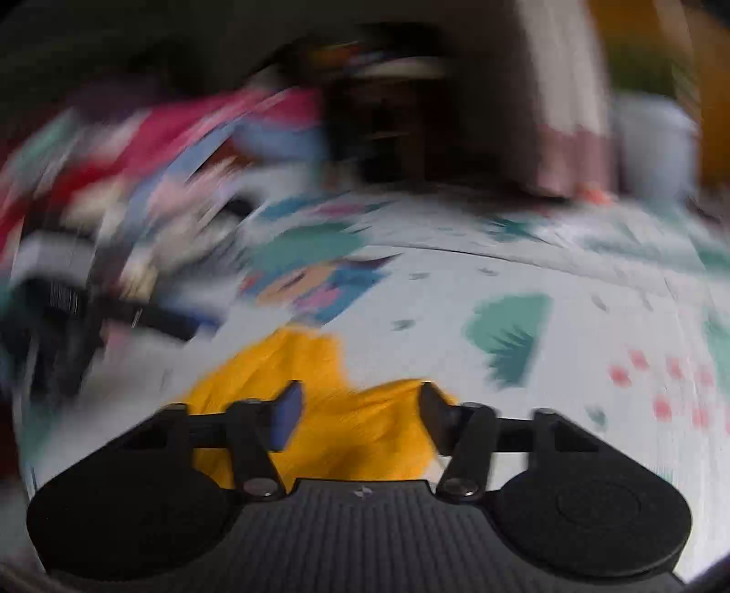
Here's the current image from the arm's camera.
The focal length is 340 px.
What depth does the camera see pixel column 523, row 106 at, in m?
0.532 metres
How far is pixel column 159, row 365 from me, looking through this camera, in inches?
16.4 inches
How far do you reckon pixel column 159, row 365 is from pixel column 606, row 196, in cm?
107.9 centimetres
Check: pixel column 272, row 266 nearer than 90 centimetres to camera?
Yes
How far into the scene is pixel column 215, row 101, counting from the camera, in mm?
804 millimetres
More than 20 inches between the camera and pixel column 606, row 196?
Yes
